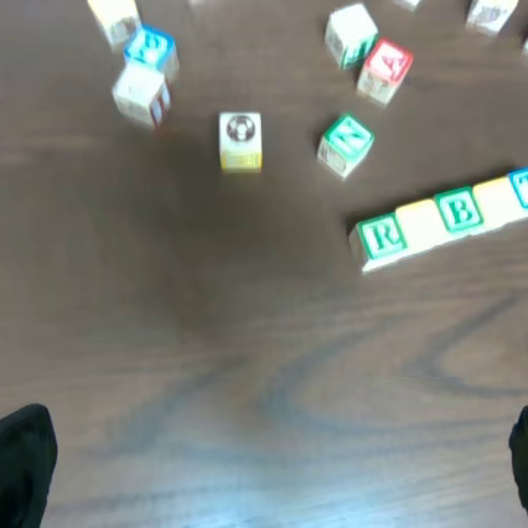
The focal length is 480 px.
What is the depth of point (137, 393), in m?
0.32
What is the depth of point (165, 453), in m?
0.32
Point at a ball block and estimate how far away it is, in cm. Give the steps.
Pixel: (241, 123)
Endpoints: (240, 113), (240, 170)
Span in the image = 170 - 113 = 57 px
True span ≈ 4.1 cm
Distance from the camera = focal length · true span / span in the image = 480 · 4.1 / 57 = 34.5 cm
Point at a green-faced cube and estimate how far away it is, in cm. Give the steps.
Pixel: (345, 140)
Endpoints: (326, 164), (363, 126)
Span in the image = √((363 - 326)² + (164 - 126)²) = 53 px
True span ≈ 3.8 cm
Distance from the camera = focal length · true span / span in the image = 480 · 3.8 / 53 = 34.4 cm
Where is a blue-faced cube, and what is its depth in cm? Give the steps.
Pixel: (150, 50)
Endpoints: (130, 40), (178, 62)
Span in the image = √((178 - 130)² + (62 - 40)²) = 53 px
True span ≈ 3.8 cm
Distance from the camera = focal length · true span / span in the image = 480 · 3.8 / 53 = 34.4 cm
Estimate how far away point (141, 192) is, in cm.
35.7
